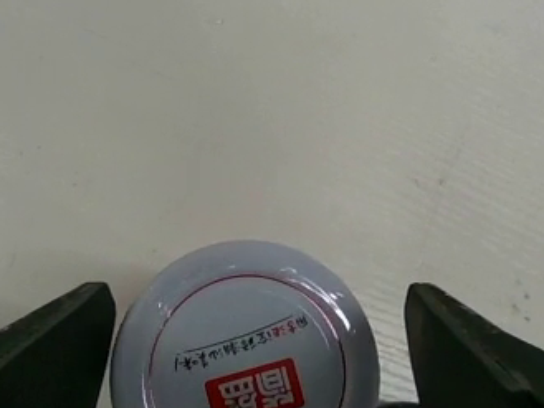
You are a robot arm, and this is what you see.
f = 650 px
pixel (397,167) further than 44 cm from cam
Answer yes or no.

no

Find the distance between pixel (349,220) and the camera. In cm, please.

25.5 cm

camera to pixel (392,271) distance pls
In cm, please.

25.3 cm

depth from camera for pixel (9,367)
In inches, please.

3.8 in

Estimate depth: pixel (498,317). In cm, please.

25.6 cm

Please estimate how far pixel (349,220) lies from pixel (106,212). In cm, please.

9.3 cm

